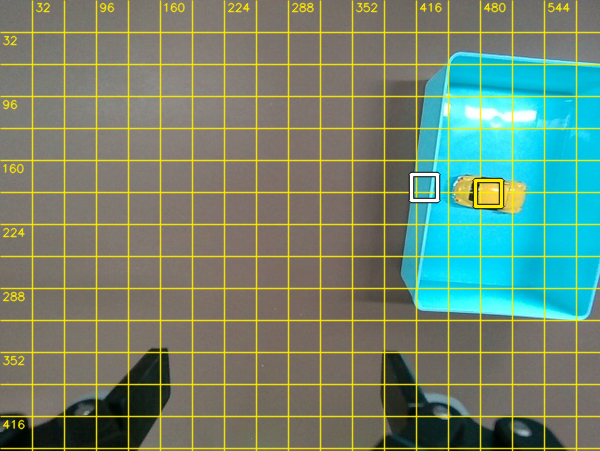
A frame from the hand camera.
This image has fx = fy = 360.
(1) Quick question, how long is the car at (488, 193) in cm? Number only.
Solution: 10.1
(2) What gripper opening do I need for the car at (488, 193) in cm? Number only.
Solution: 4.5
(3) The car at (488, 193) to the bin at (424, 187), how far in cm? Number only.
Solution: 11.6
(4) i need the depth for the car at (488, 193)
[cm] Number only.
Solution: 51.7
